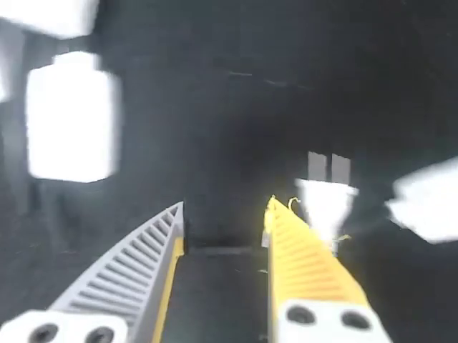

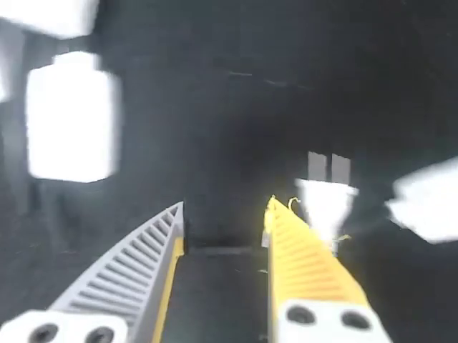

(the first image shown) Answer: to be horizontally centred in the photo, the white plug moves left.
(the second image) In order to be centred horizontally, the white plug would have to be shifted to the left.
